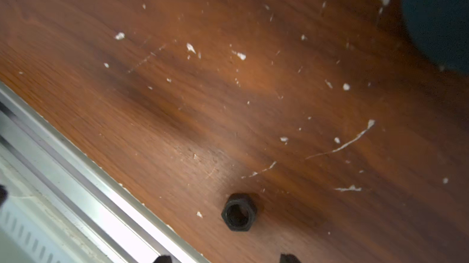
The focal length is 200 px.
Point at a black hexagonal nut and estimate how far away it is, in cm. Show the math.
Position in the image: (238, 212)
Opposite edges: (223, 208), (257, 215)
Span in the image = √((257 − 223)² + (215 − 208)²) = 35 px
Physical span ≈ 2.2 cm
Depth = focal length × physical span ÷ span in the image = 200 × 2.2 ÷ 35 = 12.6 cm
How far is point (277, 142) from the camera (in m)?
0.13
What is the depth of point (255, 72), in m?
0.13
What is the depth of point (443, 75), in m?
0.10
